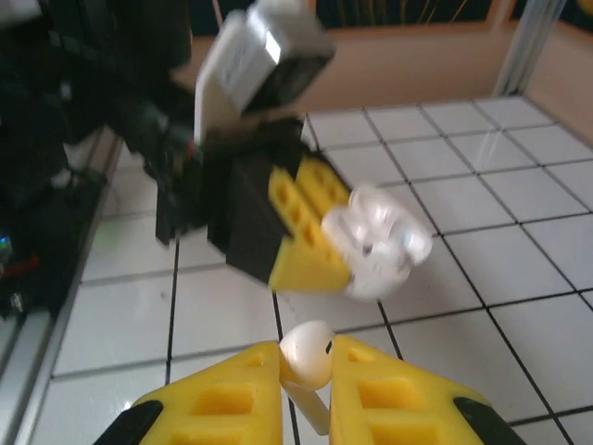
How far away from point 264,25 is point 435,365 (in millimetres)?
294

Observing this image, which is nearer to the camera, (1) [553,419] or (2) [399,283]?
(2) [399,283]

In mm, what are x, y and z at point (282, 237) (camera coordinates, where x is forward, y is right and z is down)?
(165, -6, 5)

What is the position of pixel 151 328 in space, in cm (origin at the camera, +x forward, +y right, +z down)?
(34.1, -13.5, 9.6)

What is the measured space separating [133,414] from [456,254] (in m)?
0.40

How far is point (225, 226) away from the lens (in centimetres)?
20.0

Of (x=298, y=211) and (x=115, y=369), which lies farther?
(x=115, y=369)

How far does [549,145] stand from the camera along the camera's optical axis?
21.79 inches

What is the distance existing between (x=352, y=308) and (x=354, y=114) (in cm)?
38.7

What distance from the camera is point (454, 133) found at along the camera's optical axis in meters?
0.58

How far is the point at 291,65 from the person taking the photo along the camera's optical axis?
0.15 m

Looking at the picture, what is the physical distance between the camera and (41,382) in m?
0.31

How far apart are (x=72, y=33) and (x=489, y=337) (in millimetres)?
388

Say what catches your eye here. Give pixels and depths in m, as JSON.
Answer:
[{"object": "loose earbud", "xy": [309, 351], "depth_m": 0.084}]

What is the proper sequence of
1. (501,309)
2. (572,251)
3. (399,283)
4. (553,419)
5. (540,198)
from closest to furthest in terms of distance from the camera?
(399,283) < (553,419) < (501,309) < (572,251) < (540,198)

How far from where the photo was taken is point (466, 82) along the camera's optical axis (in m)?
0.71

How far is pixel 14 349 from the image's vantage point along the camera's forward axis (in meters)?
0.33

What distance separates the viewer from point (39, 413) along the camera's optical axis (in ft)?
0.95
